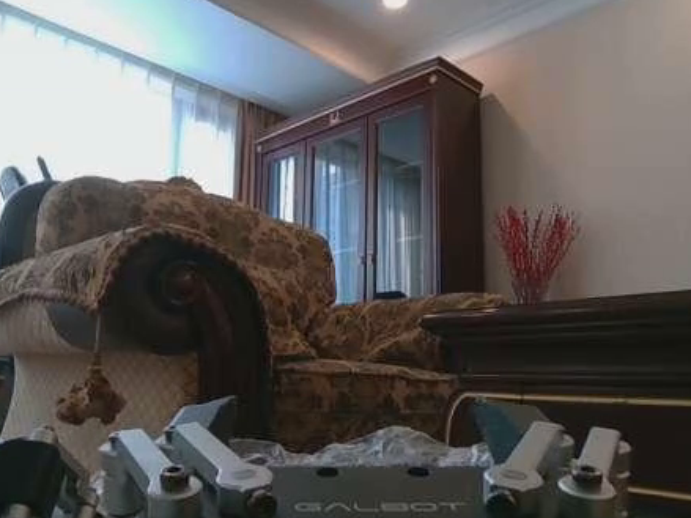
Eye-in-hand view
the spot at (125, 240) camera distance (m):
0.95
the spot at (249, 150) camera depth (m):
4.34
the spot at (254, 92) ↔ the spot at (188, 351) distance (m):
3.47
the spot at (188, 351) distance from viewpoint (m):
1.04
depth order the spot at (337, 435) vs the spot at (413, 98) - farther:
spot at (413, 98)
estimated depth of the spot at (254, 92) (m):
4.23
